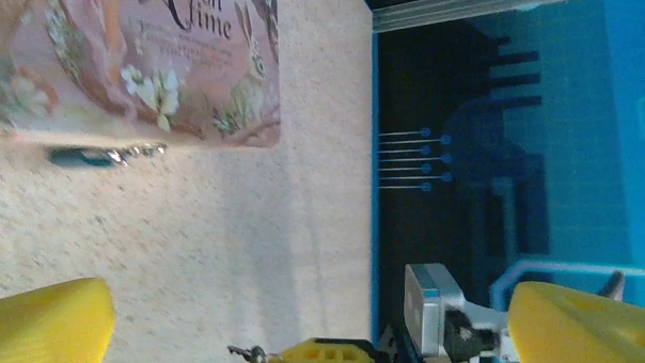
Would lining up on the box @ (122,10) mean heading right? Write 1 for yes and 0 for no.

0

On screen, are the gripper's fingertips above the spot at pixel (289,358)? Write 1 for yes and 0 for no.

1.

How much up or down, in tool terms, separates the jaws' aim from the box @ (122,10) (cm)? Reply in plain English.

Should be 4.3 centimetres up.

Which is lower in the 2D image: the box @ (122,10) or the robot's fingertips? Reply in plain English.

In the 2D image, the robot's fingertips appear lower than the box @ (122,10).

